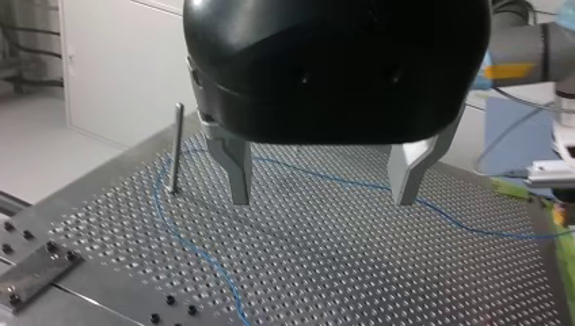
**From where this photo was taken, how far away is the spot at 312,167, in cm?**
85

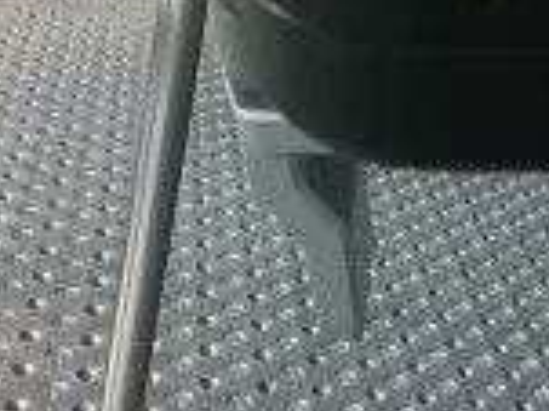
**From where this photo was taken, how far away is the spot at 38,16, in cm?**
69

